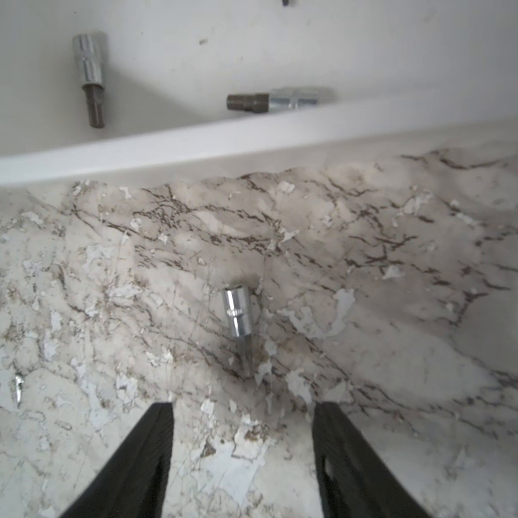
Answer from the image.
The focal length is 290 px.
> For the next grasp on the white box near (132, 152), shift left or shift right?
From what I can see, left.
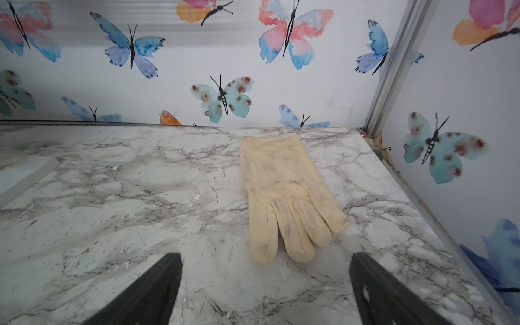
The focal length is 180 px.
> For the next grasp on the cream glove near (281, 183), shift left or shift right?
From what I can see, right.
